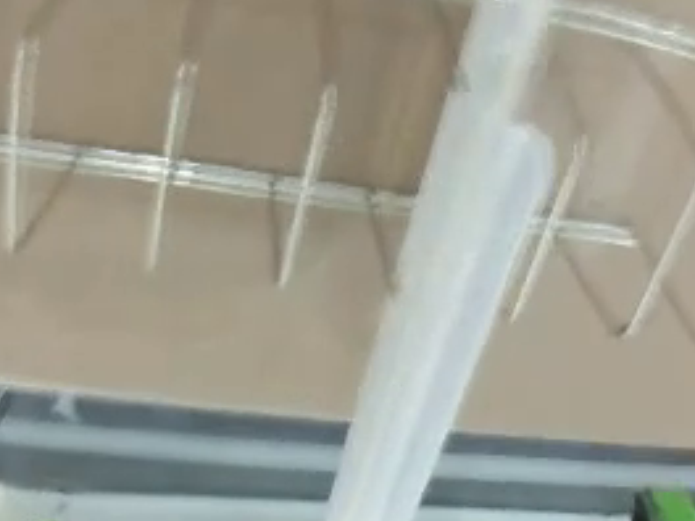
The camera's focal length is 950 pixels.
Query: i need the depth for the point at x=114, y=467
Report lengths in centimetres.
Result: Its depth is about 162.9cm.
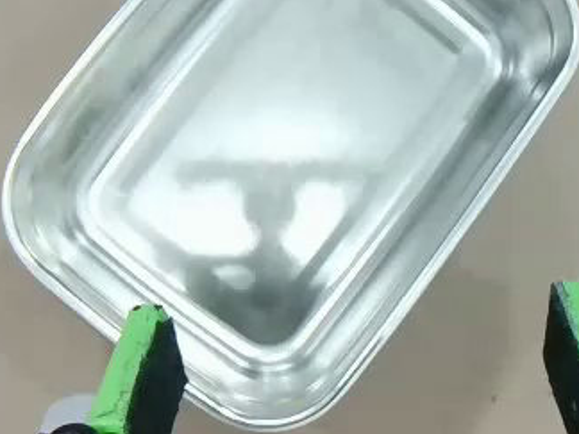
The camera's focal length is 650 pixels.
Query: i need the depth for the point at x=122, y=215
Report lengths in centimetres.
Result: Its depth is about 25.2cm.
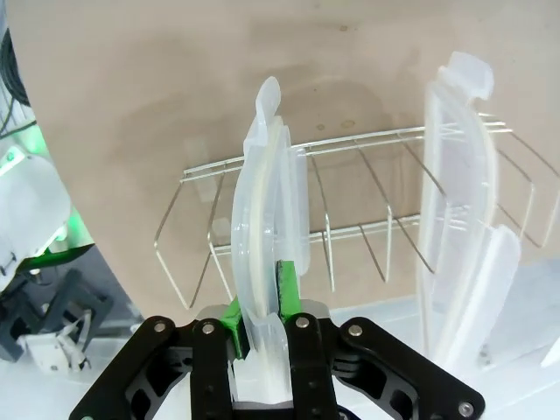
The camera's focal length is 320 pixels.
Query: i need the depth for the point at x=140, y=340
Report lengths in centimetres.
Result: Its depth is about 9.8cm.
